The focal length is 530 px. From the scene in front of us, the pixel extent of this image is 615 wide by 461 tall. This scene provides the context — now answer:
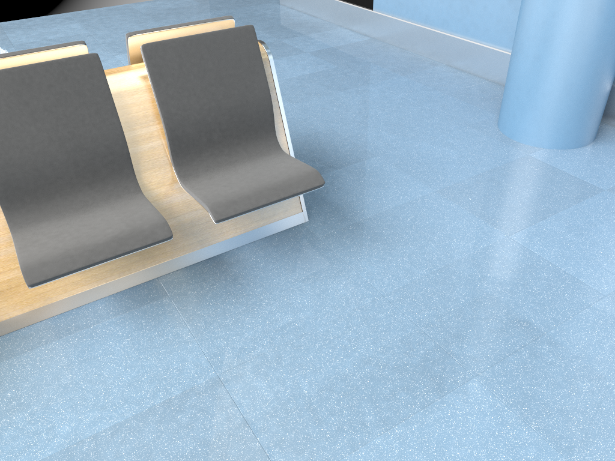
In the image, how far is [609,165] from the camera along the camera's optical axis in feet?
9.88

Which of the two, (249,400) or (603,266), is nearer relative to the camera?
(249,400)

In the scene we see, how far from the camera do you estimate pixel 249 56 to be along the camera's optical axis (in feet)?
7.44

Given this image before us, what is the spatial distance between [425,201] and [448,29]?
2285 mm

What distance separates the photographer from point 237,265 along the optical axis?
236 cm

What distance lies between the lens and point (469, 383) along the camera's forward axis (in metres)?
1.80

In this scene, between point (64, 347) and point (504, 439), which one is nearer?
point (504, 439)

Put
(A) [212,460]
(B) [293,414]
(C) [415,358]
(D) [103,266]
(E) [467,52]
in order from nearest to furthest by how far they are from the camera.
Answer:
(A) [212,460], (B) [293,414], (C) [415,358], (D) [103,266], (E) [467,52]

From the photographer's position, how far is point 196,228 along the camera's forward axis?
235 centimetres

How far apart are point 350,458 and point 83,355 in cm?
104

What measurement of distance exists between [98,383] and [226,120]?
1.15 meters

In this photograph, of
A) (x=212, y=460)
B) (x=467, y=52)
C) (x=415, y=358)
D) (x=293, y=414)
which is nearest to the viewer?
(x=212, y=460)

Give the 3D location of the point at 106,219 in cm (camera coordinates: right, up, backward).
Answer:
(-74, 4, -196)

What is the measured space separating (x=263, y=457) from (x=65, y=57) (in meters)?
1.68

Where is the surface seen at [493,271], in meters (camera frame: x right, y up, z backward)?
(0.80, -0.17, -2.28)

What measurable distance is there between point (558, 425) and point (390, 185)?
5.03ft

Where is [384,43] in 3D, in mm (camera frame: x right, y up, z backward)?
(724, 1768, -5033)

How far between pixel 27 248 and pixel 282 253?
3.40 feet

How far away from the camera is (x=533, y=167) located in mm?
3009

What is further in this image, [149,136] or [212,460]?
[149,136]

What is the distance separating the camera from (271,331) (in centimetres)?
203

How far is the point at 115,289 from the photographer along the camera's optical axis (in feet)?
7.28

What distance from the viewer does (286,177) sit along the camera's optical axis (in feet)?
7.07
